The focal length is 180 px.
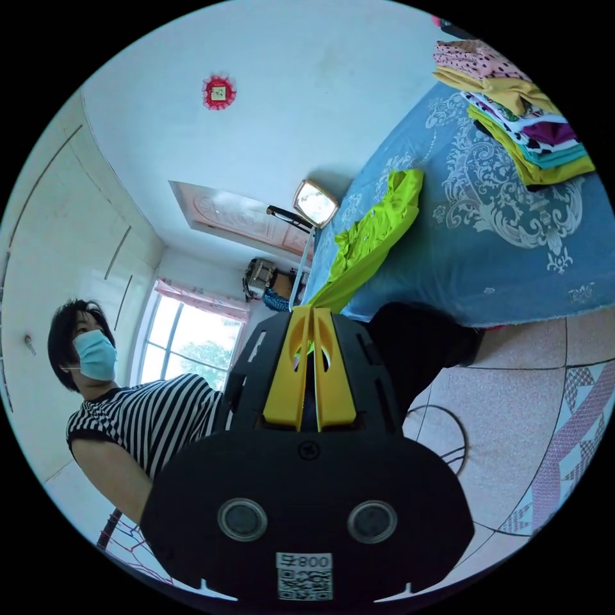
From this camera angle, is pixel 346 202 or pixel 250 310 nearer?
pixel 346 202

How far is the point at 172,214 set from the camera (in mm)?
2071

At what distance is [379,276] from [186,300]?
3856 mm

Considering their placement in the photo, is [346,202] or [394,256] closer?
[394,256]

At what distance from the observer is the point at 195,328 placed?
342.8 centimetres

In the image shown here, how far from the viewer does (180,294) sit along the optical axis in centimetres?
319.7

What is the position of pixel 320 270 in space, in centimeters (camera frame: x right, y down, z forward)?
(6.7, -28.4, 120.3)

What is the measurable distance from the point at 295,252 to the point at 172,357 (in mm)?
3511

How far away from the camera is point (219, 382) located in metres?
3.428

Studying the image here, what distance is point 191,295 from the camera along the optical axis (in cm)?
320.8

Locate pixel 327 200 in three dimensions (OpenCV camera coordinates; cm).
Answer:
(13.4, -88.3, 126.3)

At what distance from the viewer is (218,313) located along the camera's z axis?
3296 mm

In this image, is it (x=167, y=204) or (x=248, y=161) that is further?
(x=167, y=204)

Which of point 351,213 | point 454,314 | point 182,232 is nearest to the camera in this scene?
point 454,314

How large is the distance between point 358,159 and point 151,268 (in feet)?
13.950

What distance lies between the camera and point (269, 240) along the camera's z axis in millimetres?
2525

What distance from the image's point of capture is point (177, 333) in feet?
10.964

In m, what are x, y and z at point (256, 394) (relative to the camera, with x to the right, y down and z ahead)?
(-0.022, 0.032, 0.065)

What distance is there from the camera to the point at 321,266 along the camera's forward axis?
124.3 cm

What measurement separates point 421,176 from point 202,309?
381.5cm

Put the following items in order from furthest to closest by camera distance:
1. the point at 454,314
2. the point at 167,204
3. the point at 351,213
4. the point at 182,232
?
the point at 182,232
the point at 167,204
the point at 351,213
the point at 454,314

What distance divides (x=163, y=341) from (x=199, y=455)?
4646 mm

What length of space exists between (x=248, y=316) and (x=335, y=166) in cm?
300.3
